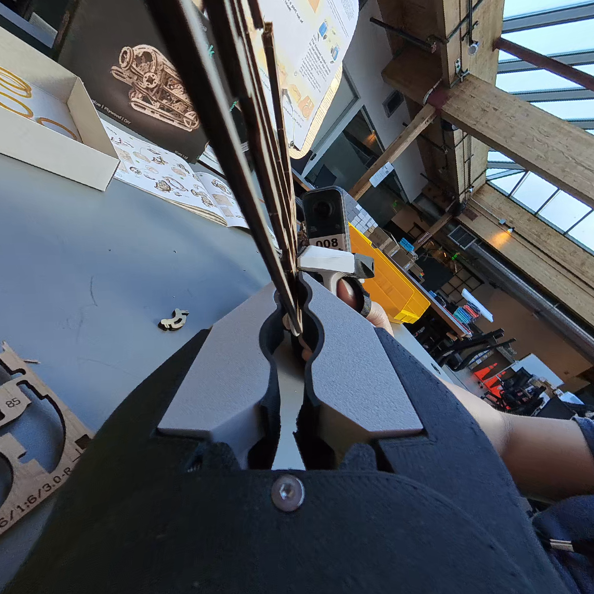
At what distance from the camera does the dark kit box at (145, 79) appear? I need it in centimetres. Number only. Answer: 36.2
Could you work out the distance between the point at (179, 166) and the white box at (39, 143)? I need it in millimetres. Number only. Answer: 221
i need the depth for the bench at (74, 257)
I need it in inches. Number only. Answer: 6.7
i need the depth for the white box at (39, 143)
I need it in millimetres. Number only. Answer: 193
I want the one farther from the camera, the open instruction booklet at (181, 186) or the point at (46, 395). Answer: open instruction booklet at (181, 186)
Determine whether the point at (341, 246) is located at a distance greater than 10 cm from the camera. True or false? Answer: true
